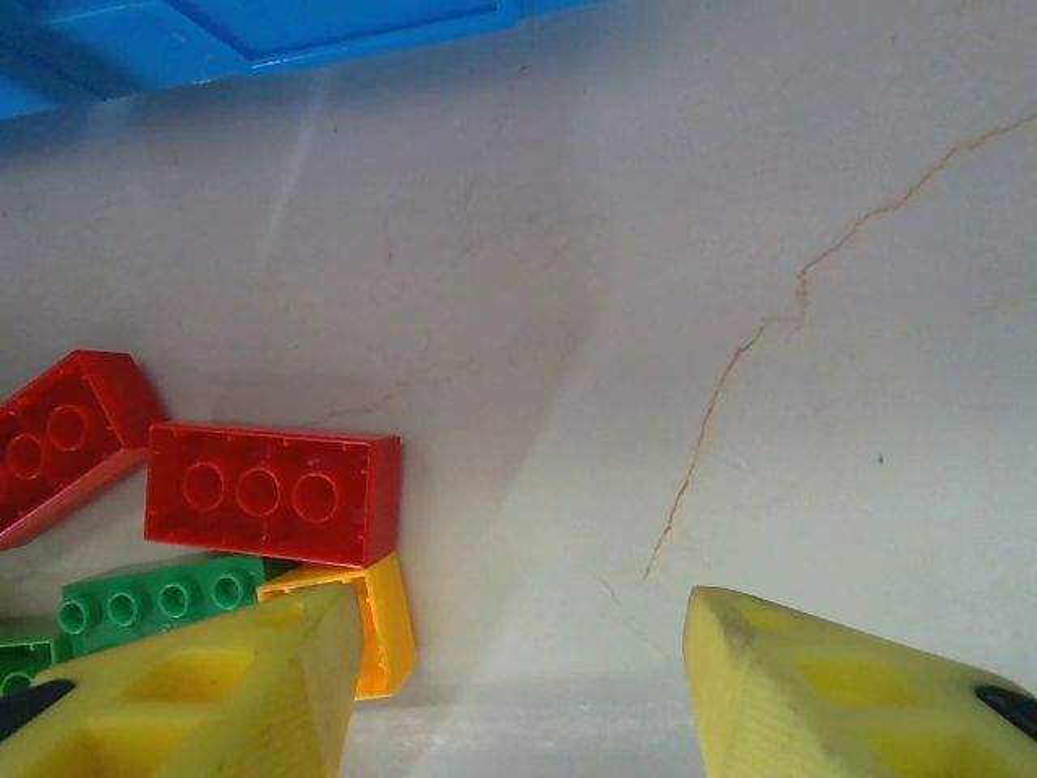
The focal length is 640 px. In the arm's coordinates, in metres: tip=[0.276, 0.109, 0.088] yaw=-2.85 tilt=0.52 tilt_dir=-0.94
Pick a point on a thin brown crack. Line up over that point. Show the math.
Thin brown crack: at (802, 289)
Going straight down, the gripper lands at: (575, 523)
Error right in the picture ≈ 0.057 m
Error up in the picture ≈ 0.060 m
Picture right, in the arm's axes = (cos(yaw), sin(yaw)) = (cos(-2.85), sin(-2.85)) = (-0.958, -0.287)
Picture up, in the arm's axes = (-sin(yaw), cos(yaw)) = (0.287, -0.958)
Move = error right * picture right + error up * picture up = 0.057 * (-0.958, -0.287) + 0.060 * (0.287, -0.958) = (-0.037, -0.074) m
New position = tip + move = (0.276, 0.109) + (-0.037, -0.074) = (0.239, 0.035) m
Length of the move = sqrt((-0.037)^2 + (-0.074)^2) = 0.083 m
Already lined up (within 0.02 m)? 0.083 >= 0.02, so no
